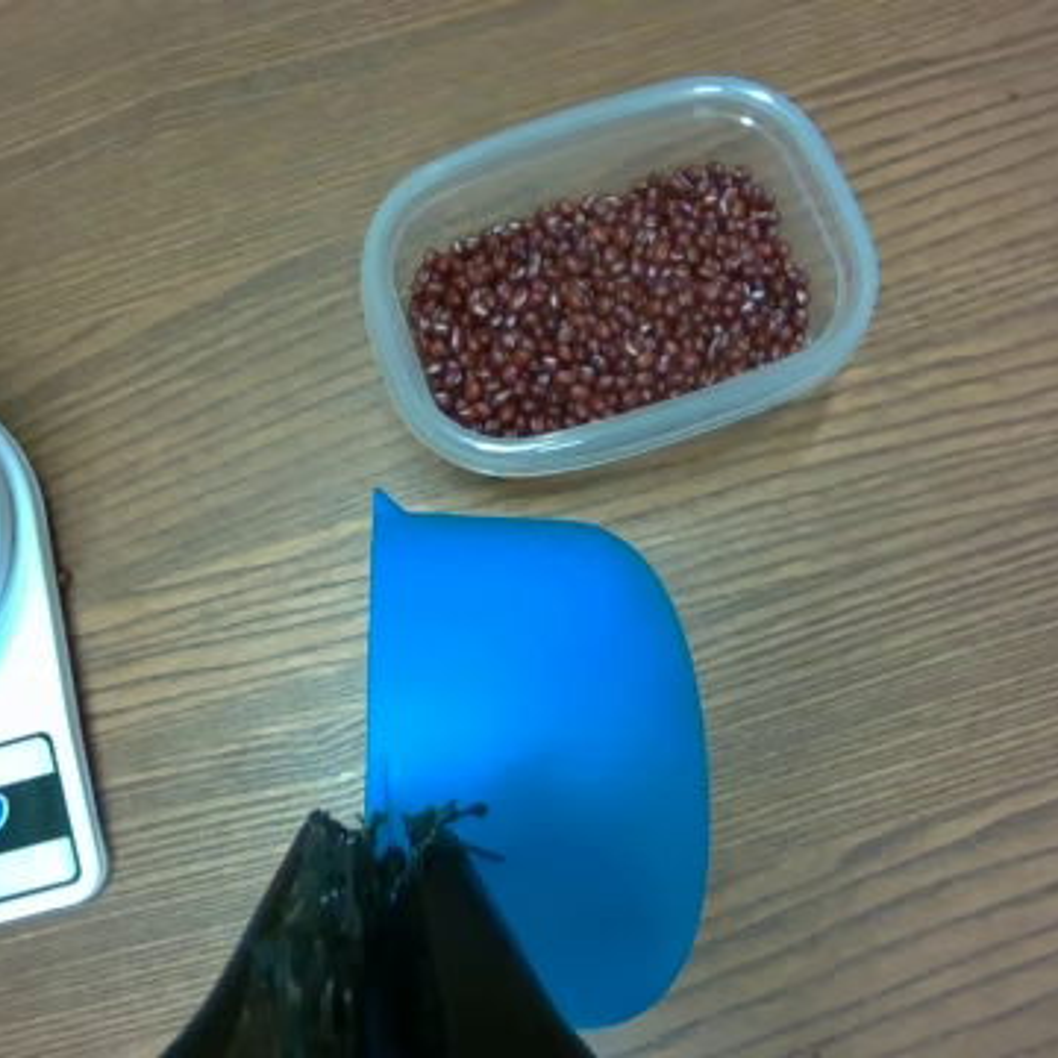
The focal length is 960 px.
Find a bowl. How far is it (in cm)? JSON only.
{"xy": [709, 119], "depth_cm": 32.8}
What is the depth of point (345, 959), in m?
0.065
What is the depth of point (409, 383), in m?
0.310
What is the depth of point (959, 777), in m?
0.329
